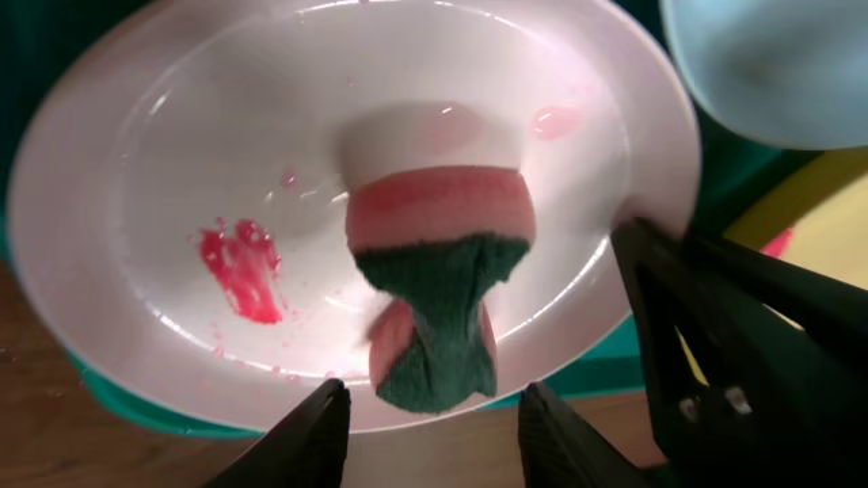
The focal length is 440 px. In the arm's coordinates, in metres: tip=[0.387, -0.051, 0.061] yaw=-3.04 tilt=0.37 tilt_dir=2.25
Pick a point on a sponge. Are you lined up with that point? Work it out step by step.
Sponge: pixel (441, 224)
Spot straight below the gripper: (409, 293)
Offset right in the image ≈ 0.011 m
Offset up in the image ≈ 0.015 m
Image right, in the arm's axes = (cos(yaw), sin(yaw)) = (cos(-3.04), sin(-3.04)) = (-0.995, -0.101)
Image up, in the arm's axes = (-sin(yaw), cos(yaw)) = (0.101, -0.995)
Move = offset right × image right + offset up × image up = 0.011 × (-0.995, -0.101) + 0.015 × (0.101, -0.995) = (-0.009, -0.016) m
Goal = tip + move = (0.387, -0.051) + (-0.009, -0.016) = (0.378, -0.067) m
Distance to move = √((-0.009)² + (-0.016)²) = 0.018 m
Lined up (within 0.02 m)? 0.018 < 0.02, so yes
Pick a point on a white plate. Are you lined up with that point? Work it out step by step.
White plate: pixel (200, 107)
Spot straight below the gripper: (409, 293)
Offset right in the image ≈ -0.043 m
Offset up in the image ≈ 0.044 m
Image right, in the arm's axes = (cos(yaw), sin(yaw)) = (cos(-3.04), sin(-3.04)) = (-0.995, -0.101)
Image up, in the arm's axes = (-sin(yaw), cos(yaw)) = (0.101, -0.995)
Move = offset right × image right + offset up × image up = -0.043 × (-0.995, -0.101) + 0.044 × (0.101, -0.995) = (0.047, -0.039) m
Goal = tip + move = (0.387, -0.051) + (0.047, -0.039) = (0.434, -0.090) m
Distance to move = √(0.047² + (-0.039)²) = 0.061 m
Lined up (within 0.02 m)? 0.061 ≥ 0.02, so no
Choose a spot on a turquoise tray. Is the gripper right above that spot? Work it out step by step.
Turquoise tray: pixel (49, 27)
Spot straight below the gripper: (409, 293)
Offset right in the image ≈ -0.067 m
Offset up in the image ≈ 0.060 m
Image right, in the arm's axes = (cos(yaw), sin(yaw)) = (cos(-3.04), sin(-3.04)) = (-0.995, -0.101)
Image up, in the arm's axes = (-sin(yaw), cos(yaw)) = (0.101, -0.995)
Move = offset right × image right + offset up × image up = -0.067 × (-0.995, -0.101) + 0.060 × (0.101, -0.995) = (0.073, -0.053) m
Goal = tip + move = (0.387, -0.051) + (0.073, -0.053) = (0.460, -0.104) m
Distance to move = √(0.073² + (-0.053)²) = 0.090 m
Lined up (within 0.02 m)? 0.090 ≥ 0.02, so no
